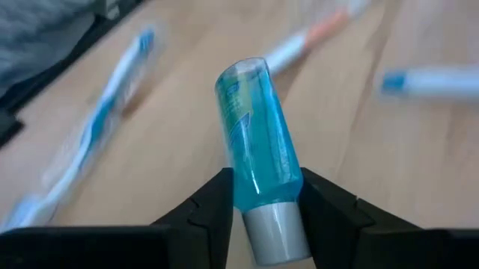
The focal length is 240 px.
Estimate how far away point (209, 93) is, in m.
0.180
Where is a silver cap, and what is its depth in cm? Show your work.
Position in the image: (273, 223)
Opposite edges: (250, 240), (302, 227)
Apparent size = √((302 - 250)² + (240 - 227)²) = 54 px
Actual size ≈ 2.0 cm
Depth = focal length × actual size / apparent size = 240 × 2.0 / 54 = 8.9 cm
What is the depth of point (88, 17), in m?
0.246
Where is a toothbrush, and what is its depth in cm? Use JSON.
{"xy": [34, 212], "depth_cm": 14.3}
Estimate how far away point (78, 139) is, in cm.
17.4
